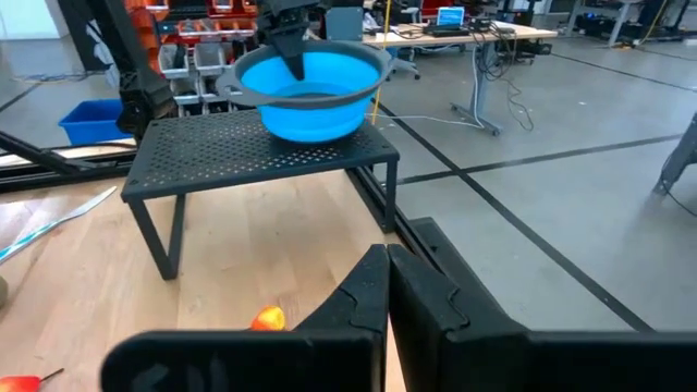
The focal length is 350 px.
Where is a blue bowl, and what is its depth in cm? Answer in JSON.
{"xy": [310, 108], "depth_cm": 40.6}
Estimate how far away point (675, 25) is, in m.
5.127
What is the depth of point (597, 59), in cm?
499.8
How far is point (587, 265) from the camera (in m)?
1.692
